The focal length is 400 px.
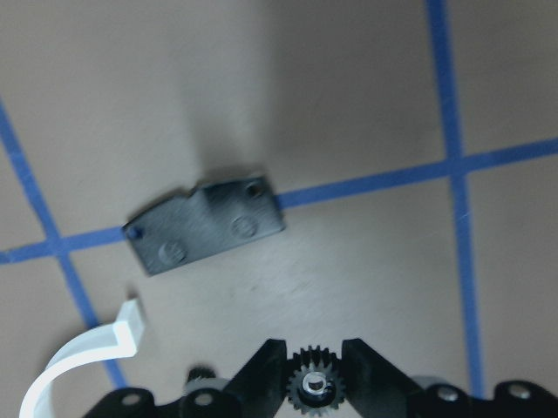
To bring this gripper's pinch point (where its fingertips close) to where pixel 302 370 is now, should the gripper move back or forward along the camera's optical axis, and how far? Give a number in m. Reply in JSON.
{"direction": "back", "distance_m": 0.028}

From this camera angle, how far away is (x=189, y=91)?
21.6 centimetres

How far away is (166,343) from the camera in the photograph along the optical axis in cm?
26.9

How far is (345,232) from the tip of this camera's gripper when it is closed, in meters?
0.098

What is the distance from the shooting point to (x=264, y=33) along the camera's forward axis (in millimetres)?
207

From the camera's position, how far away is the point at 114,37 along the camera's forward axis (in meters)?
0.207

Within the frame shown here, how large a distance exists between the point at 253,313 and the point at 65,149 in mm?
148

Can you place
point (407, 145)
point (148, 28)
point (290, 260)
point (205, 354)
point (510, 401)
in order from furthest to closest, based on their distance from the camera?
point (205, 354), point (290, 260), point (407, 145), point (148, 28), point (510, 401)

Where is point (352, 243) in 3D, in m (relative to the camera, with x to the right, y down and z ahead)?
(0.043, 0.020, 0.246)

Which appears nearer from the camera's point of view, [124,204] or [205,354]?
[124,204]

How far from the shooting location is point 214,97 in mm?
217

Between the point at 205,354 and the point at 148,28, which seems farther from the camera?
the point at 205,354

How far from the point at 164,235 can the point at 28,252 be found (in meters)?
0.089

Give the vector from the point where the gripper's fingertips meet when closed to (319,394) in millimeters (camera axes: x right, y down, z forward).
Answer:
(1, 6, -22)

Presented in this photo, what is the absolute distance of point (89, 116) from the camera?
219mm

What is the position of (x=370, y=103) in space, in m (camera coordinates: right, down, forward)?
(0.048, -0.058, 0.219)

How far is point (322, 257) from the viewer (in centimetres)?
24.9

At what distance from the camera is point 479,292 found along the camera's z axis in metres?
0.258

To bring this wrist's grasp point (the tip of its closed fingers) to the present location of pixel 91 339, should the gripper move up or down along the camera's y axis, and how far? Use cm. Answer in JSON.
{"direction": "down", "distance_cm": 2.4}

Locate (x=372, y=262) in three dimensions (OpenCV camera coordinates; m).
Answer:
(0.057, 0.032, 0.250)

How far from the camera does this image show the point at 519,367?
278 mm

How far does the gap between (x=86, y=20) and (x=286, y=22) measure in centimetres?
10.1

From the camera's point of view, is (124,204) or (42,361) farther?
(42,361)

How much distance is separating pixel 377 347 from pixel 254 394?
177 millimetres

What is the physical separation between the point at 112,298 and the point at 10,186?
0.089 metres

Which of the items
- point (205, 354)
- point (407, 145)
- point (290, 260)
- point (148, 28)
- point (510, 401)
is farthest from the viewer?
point (205, 354)

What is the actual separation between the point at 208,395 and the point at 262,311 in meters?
0.154
